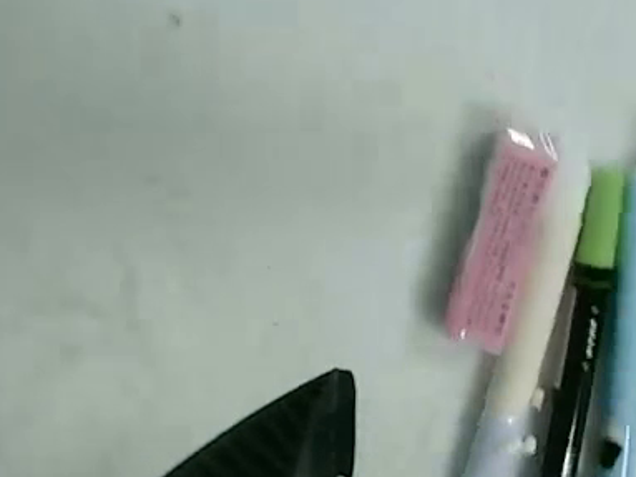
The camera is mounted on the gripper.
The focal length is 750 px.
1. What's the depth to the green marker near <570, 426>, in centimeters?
21.4 centimeters
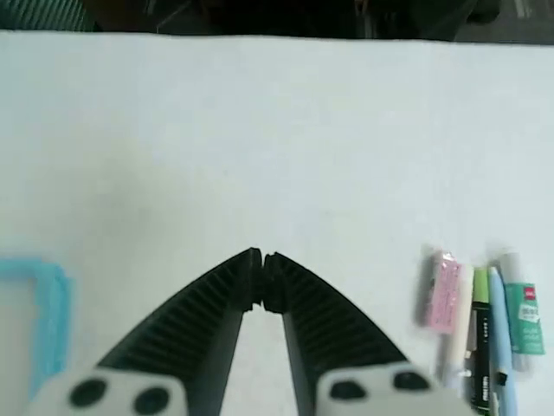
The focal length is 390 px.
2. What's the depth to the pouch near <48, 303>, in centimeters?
31.3 centimeters
